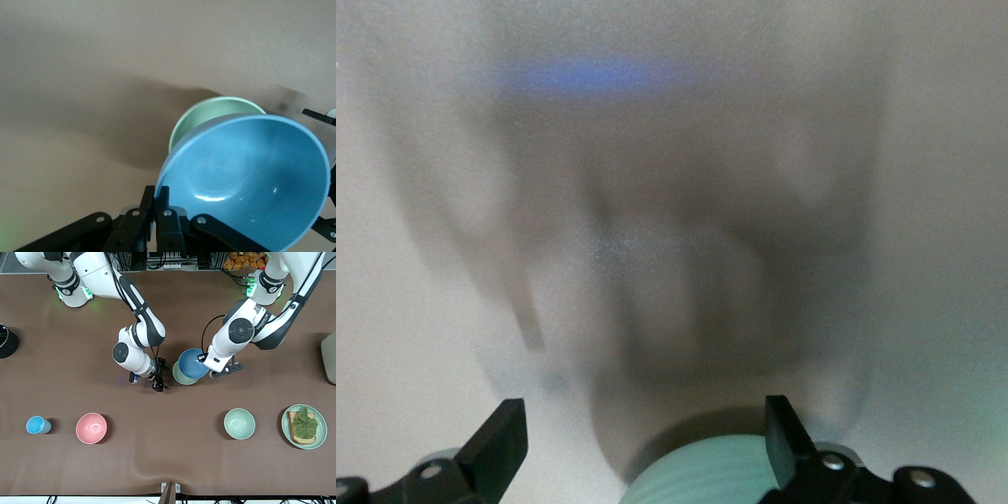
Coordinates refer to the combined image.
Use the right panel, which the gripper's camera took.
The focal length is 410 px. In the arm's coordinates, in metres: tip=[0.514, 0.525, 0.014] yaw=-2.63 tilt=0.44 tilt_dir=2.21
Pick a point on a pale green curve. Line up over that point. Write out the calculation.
Pale green curve: at (698, 479)
Where the gripper would land: (647, 380)
Offset right in the picture ≈ 0.020 m
Offset up in the picture ≈ -0.032 m
Picture right, in the arm's axes = (cos(yaw), sin(yaw)) = (cos(-2.63), sin(-2.63)) = (-0.872, -0.490)
Picture up, in the arm's axes = (-sin(yaw), cos(yaw)) = (0.490, -0.872)
Move = offset right × picture right + offset up × picture up = 0.020 × (-0.872, -0.490) + (-0.032) × (0.490, -0.872) = (-0.033, 0.018) m
Target = tip + move = (0.514, 0.525) + (-0.033, 0.018) = (0.481, 0.543) m
Distance to move = √((-0.033)² + 0.018²) = 0.038 m
Lined up before the move (within 0.02 m)? 0.038 ≥ 0.02, so no
